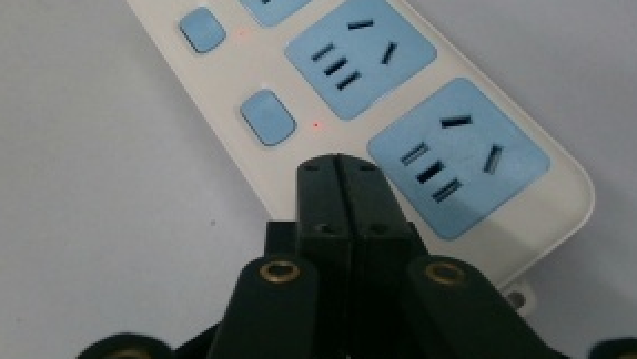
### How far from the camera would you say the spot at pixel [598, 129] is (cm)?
Around 15.4 cm.

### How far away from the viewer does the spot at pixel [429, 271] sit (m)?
It's roughly 0.071 m from the lens.

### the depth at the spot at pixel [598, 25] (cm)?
Close to 16.3 cm.

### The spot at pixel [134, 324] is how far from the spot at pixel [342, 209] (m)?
Somewhere around 0.110 m.

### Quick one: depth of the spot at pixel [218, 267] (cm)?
Maybe 16.0 cm.

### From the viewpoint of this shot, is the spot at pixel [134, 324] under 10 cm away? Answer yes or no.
No

